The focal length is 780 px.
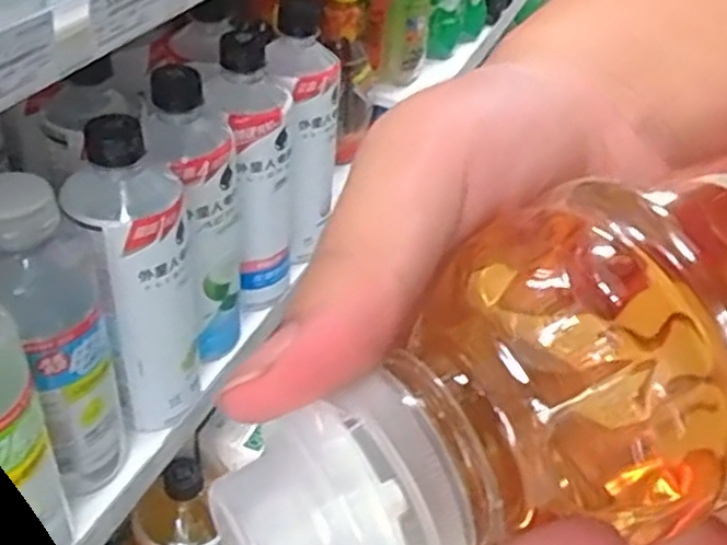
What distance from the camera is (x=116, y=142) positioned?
1.360 feet

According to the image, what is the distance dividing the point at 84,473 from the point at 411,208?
0.40m

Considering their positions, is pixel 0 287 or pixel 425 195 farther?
pixel 0 287

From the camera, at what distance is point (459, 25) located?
2.977ft

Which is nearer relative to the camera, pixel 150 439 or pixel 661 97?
pixel 661 97

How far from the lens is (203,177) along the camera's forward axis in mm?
486

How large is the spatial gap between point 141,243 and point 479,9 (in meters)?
0.64

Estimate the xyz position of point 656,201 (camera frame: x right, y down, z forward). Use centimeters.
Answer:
(5.5, -1.3, 14.4)

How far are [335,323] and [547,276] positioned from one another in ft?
0.15

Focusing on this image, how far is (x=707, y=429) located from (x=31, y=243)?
33.8cm

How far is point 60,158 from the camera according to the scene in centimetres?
50.2

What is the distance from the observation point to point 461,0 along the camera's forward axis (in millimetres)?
877

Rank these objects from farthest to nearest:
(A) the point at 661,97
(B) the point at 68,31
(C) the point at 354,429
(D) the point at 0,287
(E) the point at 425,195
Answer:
(D) the point at 0,287 > (B) the point at 68,31 > (A) the point at 661,97 > (E) the point at 425,195 > (C) the point at 354,429

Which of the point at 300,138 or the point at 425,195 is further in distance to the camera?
the point at 300,138

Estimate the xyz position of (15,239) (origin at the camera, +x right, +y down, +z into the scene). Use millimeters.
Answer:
(-164, -16, 377)

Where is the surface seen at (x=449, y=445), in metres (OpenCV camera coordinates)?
(0.014, 0.029, 0.131)

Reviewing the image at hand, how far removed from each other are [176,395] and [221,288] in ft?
0.26

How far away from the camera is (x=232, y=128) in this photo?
1.721 ft

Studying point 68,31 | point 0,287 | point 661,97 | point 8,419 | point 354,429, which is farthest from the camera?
point 0,287

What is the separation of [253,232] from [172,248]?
4.97 inches

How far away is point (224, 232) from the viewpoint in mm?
521

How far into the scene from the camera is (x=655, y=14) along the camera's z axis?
0.21 m

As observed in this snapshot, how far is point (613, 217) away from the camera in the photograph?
0.476 feet
